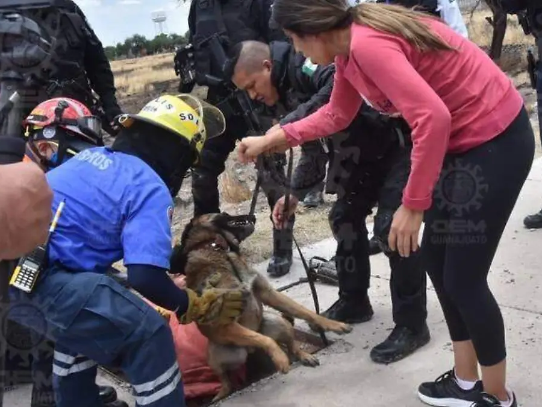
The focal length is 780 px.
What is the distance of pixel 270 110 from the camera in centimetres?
475

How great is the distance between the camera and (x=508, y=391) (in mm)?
3168

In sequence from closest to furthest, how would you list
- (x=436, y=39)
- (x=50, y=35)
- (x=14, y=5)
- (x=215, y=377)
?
(x=14, y=5)
(x=436, y=39)
(x=215, y=377)
(x=50, y=35)

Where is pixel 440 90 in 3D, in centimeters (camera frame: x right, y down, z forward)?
(61, -41, 281)

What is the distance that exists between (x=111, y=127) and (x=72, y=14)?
0.86 metres

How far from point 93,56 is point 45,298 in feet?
10.7

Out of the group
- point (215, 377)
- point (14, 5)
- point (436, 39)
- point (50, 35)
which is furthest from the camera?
point (50, 35)

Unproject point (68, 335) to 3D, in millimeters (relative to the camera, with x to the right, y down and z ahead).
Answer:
(-770, 503, 3022)

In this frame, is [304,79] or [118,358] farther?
[304,79]

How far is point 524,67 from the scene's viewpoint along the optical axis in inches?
640

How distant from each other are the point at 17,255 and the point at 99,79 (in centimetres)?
457

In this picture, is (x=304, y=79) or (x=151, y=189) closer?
(x=151, y=189)

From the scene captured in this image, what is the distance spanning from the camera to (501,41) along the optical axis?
42.3ft

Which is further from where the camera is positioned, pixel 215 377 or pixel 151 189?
pixel 215 377

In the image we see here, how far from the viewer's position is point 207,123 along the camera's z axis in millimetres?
3921

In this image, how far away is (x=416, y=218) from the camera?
2.76 meters

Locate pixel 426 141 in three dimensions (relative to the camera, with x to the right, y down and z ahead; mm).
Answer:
(517, -207, 2589)

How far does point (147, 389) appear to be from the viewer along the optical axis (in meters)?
3.04

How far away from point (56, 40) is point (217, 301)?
2.84 meters

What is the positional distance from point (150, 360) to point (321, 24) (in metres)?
1.42

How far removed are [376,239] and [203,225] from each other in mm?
1100

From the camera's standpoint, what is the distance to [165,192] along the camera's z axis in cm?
311

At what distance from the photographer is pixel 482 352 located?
3017 mm
